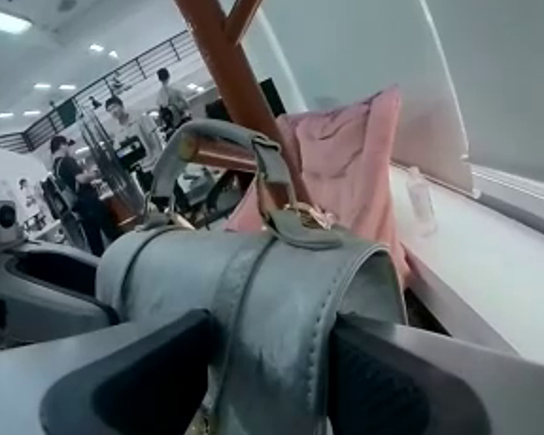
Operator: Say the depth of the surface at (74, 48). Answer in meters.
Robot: Estimated at 2.995 meters.
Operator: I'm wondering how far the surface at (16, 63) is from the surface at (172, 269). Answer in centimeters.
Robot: Straight line: 437.1 centimeters.
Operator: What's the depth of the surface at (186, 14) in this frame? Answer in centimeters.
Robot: Depth: 18.2 centimeters.
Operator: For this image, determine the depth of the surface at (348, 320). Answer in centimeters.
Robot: The camera is 8.8 centimeters from the surface at (348, 320).
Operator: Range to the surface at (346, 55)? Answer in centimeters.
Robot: I'd say 101.1 centimeters.
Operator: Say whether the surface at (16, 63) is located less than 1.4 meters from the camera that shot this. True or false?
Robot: False.
